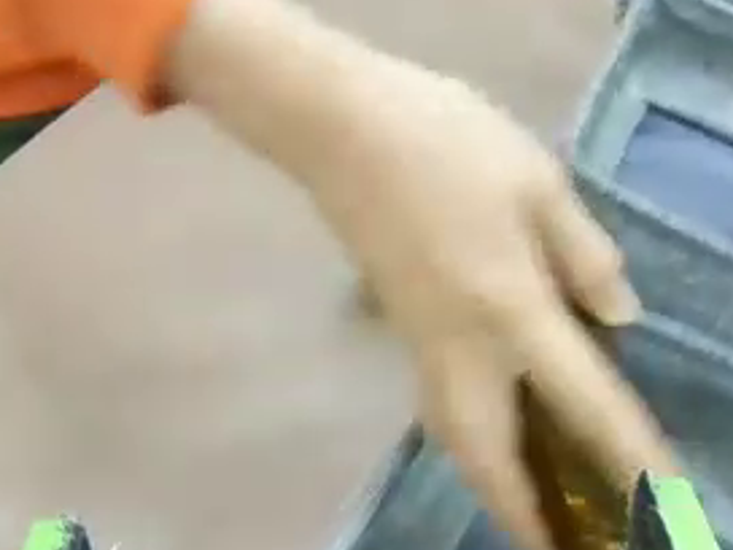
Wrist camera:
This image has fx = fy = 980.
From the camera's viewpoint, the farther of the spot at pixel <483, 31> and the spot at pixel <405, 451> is the spot at pixel <483, 31>.
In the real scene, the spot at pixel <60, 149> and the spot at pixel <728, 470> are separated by 17.7 in, point to point.
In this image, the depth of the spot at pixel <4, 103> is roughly 26.9 in.
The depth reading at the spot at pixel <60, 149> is 24.3 in.
